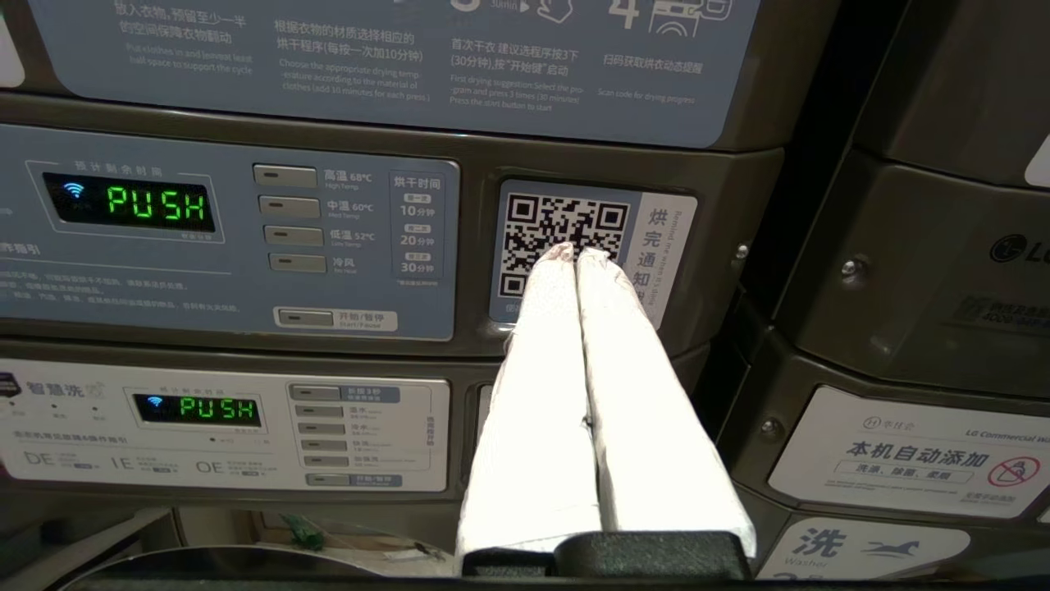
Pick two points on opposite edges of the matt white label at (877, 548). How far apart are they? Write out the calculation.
True size ≈ 15.3 cm
Opposite edges: (773, 548), (965, 548)
Size in the image = 965 - 773 = 192 px
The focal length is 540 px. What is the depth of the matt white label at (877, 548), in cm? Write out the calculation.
Depth = focal length · true size / size in the image = 540 · 15.3 / 192 = 43.0 cm
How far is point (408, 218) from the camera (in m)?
0.26
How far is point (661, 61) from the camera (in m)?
0.23
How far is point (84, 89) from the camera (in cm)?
22.1
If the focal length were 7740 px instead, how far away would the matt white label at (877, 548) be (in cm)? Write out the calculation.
Depth = focal length · true size / size in the image = 7740 · 15.3 / 192 = 616.8 cm
